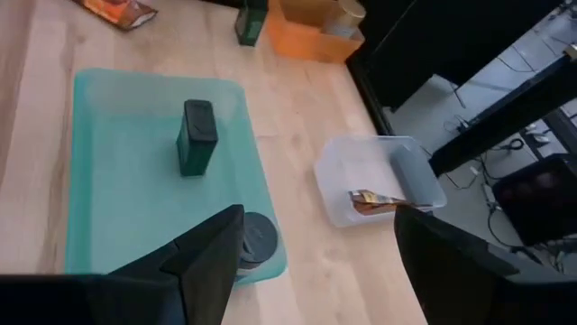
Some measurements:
Question: is the spot at pixel [281, 163] more distant from the lens than the spot at pixel [97, 80]
Answer: Yes

Question: Work out how far the packet at [374, 200] is from the camera's viewpoint.
Answer: 0.407 meters

Question: Distance from camera: which is greater, the spot at pixel [233, 130] or the spot at pixel [433, 227]?
Answer: The spot at pixel [233, 130]

Question: hey which is further back, the spot at pixel [288, 167] or the spot at pixel [409, 236]
Answer: The spot at pixel [288, 167]

Question: Let me know the depth of the spot at pixel [30, 254].
Answer: 0.266 meters

Question: What's the as-the-crow-flies distance from the packet at [374, 200] to the spot at pixel [409, 236]?
Answer: 0.326 meters

Question: Give the 3D distance separating the spot at pixel [30, 254] and the spot at pixel [97, 80].
Answer: 0.185 meters

Question: distance the spot at pixel [288, 167] and the spot at pixel [233, 130]
Answer: 0.099 meters

